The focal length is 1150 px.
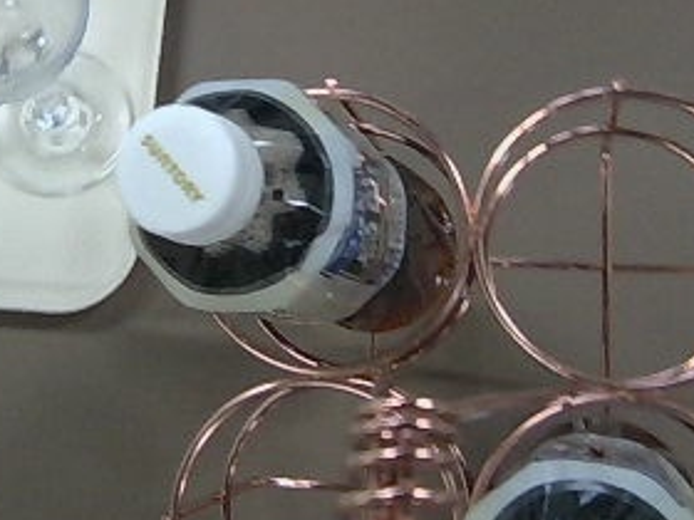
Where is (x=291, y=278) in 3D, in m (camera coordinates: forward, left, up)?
(0.330, 0.016, -0.005)

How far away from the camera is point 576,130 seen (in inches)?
20.48

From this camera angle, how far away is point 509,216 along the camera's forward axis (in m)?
0.519

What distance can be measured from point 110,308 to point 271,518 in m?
0.113

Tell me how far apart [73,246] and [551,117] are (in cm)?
22.2

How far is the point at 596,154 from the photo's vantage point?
20.65 inches

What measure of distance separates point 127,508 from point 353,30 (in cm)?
23.4

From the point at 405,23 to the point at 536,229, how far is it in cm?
11.2

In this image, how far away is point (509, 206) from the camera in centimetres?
51.9

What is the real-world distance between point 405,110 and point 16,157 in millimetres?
177

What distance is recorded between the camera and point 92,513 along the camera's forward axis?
494 millimetres

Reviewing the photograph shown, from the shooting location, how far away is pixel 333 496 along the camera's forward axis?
49.9 centimetres

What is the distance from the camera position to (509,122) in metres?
0.525

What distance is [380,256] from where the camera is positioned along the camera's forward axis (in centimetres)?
38.4

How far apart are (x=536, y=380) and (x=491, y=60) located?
14.5 centimetres

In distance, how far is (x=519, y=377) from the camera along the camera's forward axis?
50.9 cm

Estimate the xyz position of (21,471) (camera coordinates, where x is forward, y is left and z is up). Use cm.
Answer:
(49.5, 13.8, -9.0)

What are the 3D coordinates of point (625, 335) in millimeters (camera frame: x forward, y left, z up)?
(513, -120, -32)
